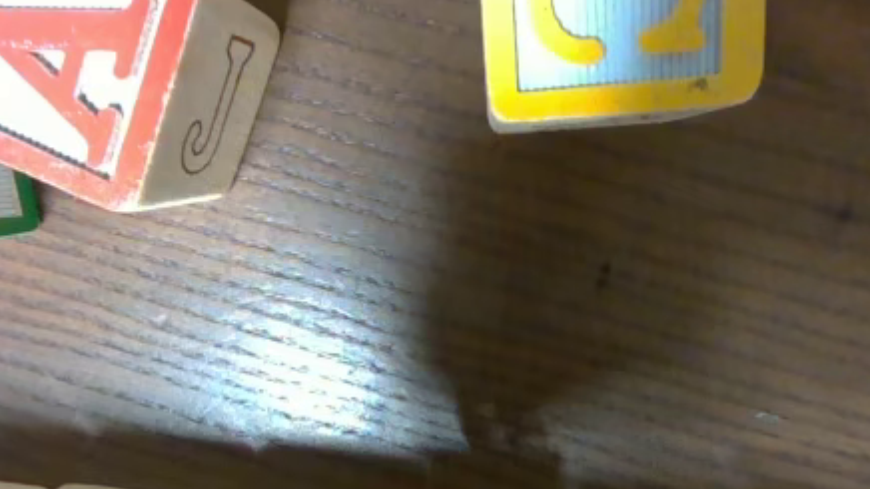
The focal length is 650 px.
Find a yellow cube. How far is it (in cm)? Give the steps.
Position in the image: (607, 56)
Edge pixels: (485, 59), (763, 59)
Span in pixels = 763 - 485 = 278 px
Real span ≈ 3.0 cm
Distance from the camera = focal length · real span / span in pixels = 650 · 3.0 / 278 = 7.0 cm
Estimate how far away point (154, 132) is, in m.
0.076
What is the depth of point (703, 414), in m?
0.112
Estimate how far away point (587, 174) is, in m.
0.102
